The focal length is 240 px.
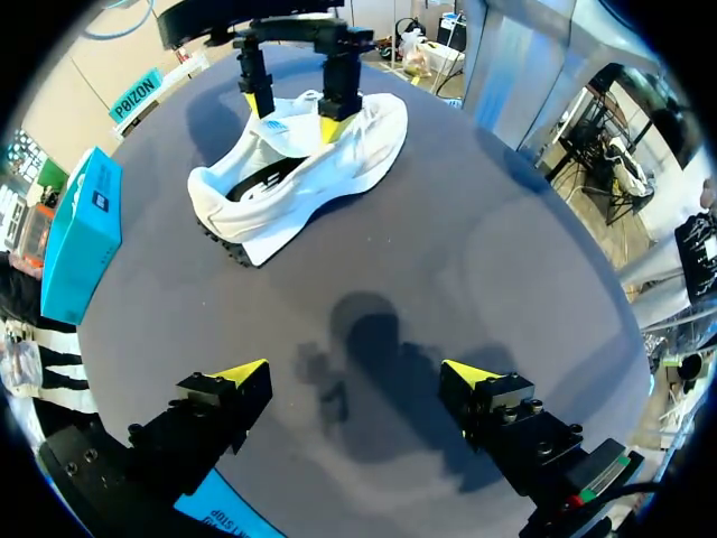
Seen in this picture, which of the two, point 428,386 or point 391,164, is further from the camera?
point 391,164

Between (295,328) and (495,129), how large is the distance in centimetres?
73.1

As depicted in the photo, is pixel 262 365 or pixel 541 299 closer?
pixel 262 365

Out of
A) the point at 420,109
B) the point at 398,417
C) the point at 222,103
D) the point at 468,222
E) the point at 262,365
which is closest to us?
the point at 262,365

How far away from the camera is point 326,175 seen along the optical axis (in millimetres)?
215

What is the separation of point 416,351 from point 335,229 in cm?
15.7

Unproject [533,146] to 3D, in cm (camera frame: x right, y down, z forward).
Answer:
(57.7, -41.7, 52.3)

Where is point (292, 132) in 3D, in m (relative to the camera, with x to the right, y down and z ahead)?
(-0.062, -0.139, 0.196)

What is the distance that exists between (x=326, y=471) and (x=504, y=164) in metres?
0.46

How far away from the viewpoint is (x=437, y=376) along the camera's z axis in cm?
21.3

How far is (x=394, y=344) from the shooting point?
22.5cm

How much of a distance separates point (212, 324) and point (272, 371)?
9.6cm

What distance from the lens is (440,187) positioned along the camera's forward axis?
26.9cm

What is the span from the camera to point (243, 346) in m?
0.23

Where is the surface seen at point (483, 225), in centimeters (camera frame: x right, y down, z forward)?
(15.3, -5.9, 25.2)

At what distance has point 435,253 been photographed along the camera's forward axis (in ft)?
0.81

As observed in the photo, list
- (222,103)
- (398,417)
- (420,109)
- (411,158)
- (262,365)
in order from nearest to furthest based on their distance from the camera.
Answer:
(262,365) → (398,417) → (411,158) → (420,109) → (222,103)

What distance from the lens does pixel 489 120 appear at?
1.651ft

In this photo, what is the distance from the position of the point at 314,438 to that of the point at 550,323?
0.30 m

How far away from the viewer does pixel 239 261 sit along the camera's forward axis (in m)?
0.26

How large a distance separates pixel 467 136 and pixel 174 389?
0.56 metres

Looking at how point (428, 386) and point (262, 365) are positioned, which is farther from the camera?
point (428, 386)

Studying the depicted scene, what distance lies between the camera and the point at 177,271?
0.872 feet
